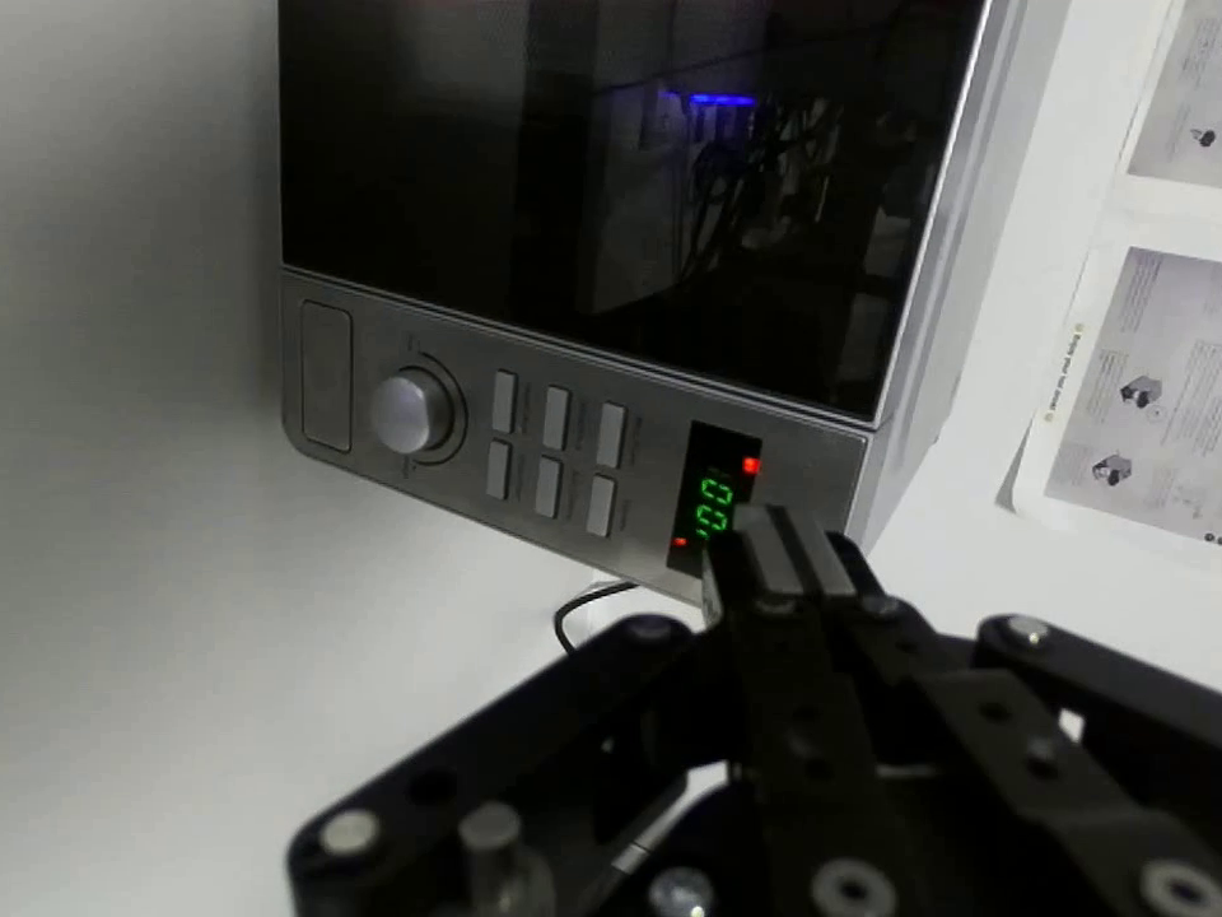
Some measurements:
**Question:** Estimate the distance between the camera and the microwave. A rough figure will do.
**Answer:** 11 in

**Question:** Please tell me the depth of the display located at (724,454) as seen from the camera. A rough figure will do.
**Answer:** 12 in

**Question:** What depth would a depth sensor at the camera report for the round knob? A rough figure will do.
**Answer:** 14 in

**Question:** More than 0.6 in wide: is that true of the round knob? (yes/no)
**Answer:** Yes

